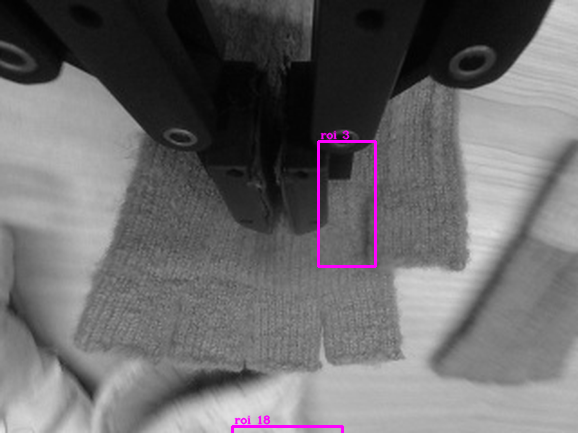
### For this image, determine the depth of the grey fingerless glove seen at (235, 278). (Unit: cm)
9.8 centimetres from the camera.

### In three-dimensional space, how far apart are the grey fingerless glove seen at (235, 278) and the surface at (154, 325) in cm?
2.3 centimetres or so.

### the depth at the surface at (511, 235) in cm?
Maybe 19.4 centimetres.

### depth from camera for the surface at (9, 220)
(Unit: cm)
I'd estimate 17.2 centimetres.

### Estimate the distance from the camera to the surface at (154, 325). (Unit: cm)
Roughly 10.0 centimetres from the viewpoint.

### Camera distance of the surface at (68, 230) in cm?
Somewhere near 17.6 centimetres.

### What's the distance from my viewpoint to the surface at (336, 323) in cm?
Roughly 10.8 centimetres.

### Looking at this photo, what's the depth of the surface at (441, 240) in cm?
Depth: 9.7 centimetres.

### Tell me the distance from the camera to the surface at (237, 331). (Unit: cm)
I'd estimate 10.3 centimetres.

